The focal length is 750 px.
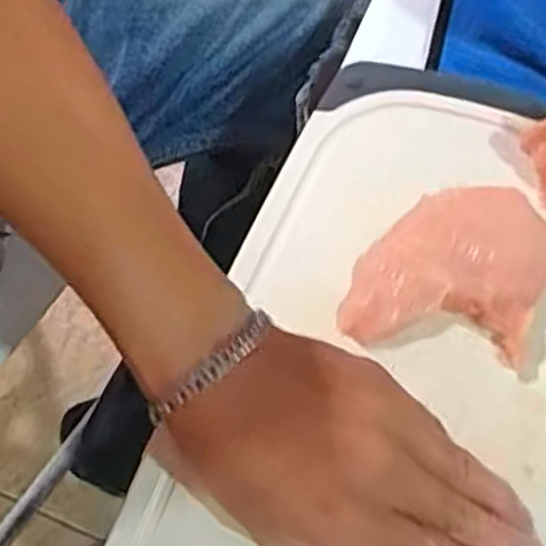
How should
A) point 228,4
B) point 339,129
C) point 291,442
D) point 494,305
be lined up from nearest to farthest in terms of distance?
1. point 291,442
2. point 494,305
3. point 339,129
4. point 228,4

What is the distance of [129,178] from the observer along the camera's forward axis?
0.30 m

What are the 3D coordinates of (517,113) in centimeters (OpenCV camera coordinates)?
(13.8, -9.0, 41.4)

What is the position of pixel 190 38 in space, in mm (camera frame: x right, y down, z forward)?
(-52, -149, 472)

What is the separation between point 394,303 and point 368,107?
0.12 meters

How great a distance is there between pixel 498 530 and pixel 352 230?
0.522 feet

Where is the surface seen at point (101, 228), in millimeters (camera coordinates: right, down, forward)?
(-68, -18, 299)

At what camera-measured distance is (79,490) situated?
0.86 m

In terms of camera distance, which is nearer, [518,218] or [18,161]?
[18,161]

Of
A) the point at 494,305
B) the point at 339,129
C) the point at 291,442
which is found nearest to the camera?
the point at 291,442

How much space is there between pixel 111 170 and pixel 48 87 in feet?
0.13

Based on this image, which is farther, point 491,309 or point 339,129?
point 339,129

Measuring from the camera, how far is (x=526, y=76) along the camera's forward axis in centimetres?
42.7

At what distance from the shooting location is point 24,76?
0.949ft

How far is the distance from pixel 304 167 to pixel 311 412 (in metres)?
0.16

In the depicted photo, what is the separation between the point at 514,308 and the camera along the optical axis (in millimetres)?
356

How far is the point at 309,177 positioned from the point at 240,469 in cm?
17.3

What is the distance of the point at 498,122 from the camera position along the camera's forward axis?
16.22 inches

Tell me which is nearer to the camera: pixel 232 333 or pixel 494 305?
pixel 232 333

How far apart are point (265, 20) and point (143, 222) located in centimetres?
24.7

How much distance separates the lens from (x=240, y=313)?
0.31 metres

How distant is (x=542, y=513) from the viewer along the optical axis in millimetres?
337

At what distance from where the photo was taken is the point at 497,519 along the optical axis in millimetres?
311
